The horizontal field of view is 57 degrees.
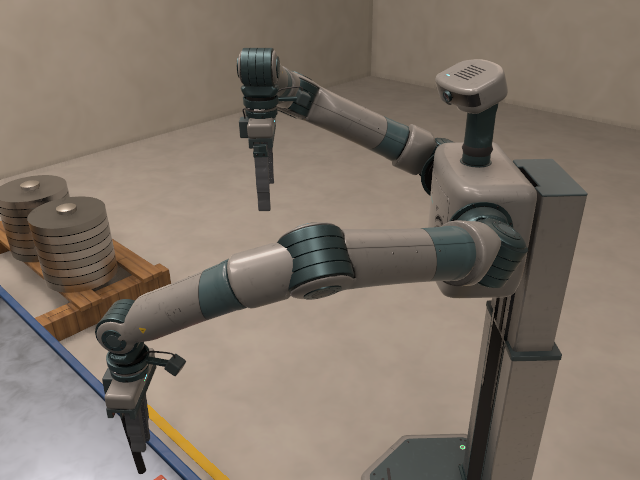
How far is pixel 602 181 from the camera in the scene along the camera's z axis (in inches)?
183.75

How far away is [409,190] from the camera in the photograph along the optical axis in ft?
14.95

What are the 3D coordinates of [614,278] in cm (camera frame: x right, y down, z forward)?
(171.9, 22.5, 343.0)

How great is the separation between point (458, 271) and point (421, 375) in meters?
1.82

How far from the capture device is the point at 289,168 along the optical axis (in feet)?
16.34

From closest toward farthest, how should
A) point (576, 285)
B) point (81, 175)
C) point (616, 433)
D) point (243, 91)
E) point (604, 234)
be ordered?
point (243, 91)
point (616, 433)
point (576, 285)
point (604, 234)
point (81, 175)

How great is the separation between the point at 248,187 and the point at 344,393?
2.39 meters

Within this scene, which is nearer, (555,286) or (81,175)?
(555,286)

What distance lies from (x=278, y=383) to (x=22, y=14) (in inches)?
145.84

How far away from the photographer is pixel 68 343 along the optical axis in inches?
116.57

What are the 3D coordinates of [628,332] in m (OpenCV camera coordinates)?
(1.569, 0.470, 2.988)

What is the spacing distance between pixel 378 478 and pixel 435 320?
1295 millimetres

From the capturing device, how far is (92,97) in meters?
5.17

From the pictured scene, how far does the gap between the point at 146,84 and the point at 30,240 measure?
8.714ft

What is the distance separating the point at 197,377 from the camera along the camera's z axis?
273.2 centimetres

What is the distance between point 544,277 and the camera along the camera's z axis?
52.50 inches

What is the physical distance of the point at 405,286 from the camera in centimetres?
338.1

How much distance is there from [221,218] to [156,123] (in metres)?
2.04

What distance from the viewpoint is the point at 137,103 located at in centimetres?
550.6

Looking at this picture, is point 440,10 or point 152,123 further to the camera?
point 440,10

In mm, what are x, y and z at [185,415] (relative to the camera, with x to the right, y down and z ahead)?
(-578, 754, 2524)

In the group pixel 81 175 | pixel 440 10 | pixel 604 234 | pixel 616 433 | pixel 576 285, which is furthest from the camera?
pixel 440 10
